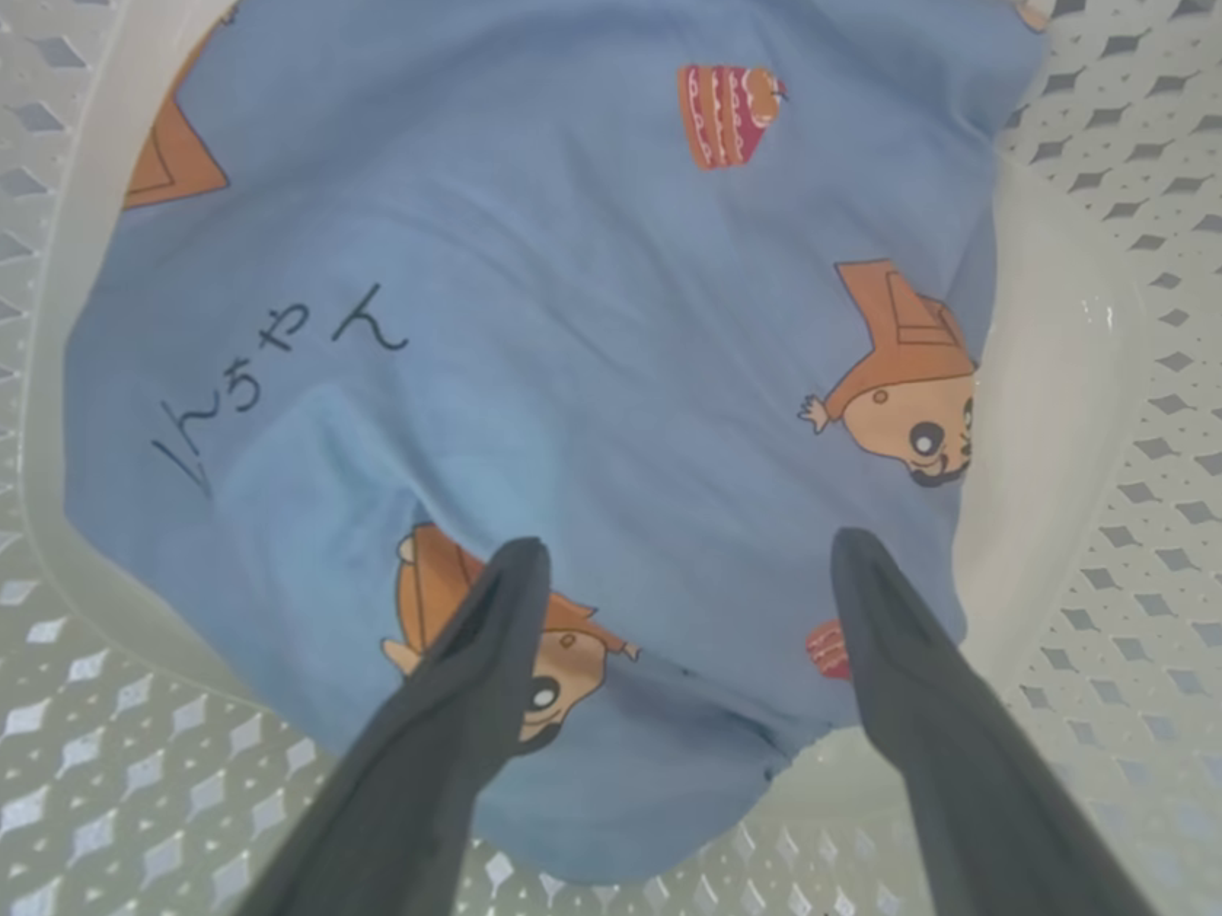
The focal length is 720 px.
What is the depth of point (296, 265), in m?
0.118
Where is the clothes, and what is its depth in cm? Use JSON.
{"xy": [597, 283], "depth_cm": 11.9}
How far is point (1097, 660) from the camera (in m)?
0.170
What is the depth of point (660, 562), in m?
0.130
